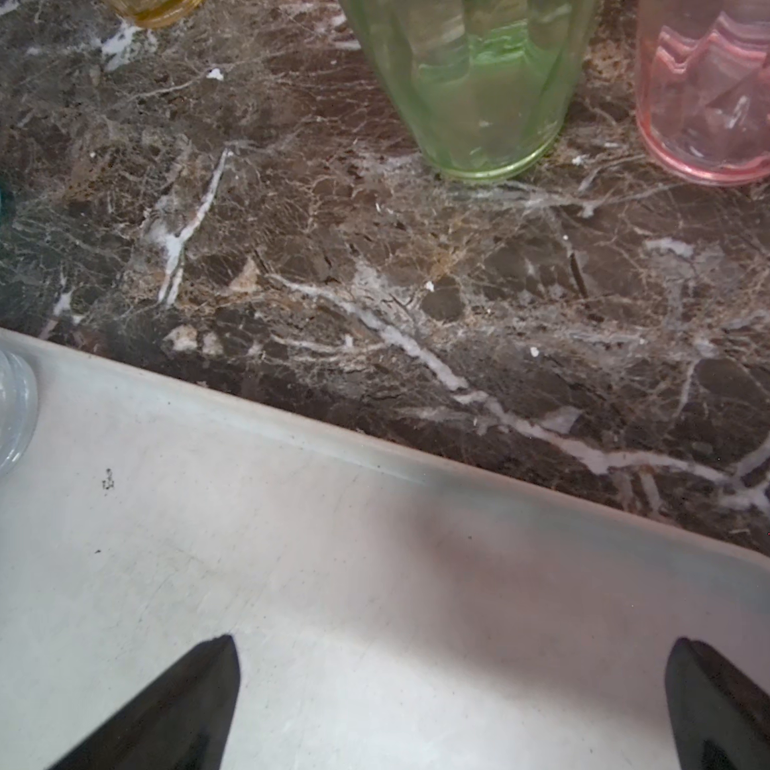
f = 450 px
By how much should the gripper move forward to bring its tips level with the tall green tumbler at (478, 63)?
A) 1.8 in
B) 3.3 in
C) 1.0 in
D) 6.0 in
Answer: B)
